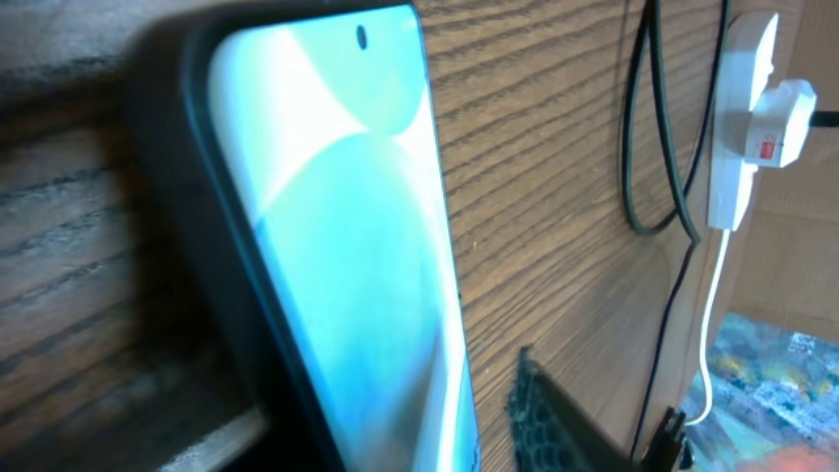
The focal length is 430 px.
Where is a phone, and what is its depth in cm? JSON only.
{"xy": [281, 112], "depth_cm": 6.3}
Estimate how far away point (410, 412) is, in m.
0.096
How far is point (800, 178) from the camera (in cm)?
70.1
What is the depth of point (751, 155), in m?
0.342
